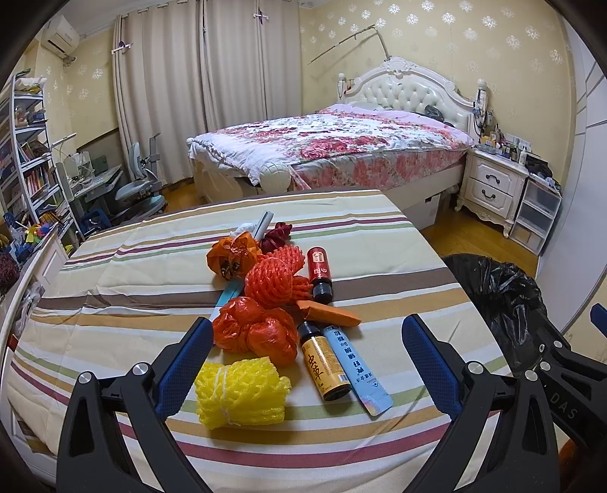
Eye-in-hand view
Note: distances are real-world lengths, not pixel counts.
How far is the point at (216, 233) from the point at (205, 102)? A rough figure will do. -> 9 ft.
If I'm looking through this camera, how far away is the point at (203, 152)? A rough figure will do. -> 4 ft.
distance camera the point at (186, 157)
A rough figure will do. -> 8 ft.
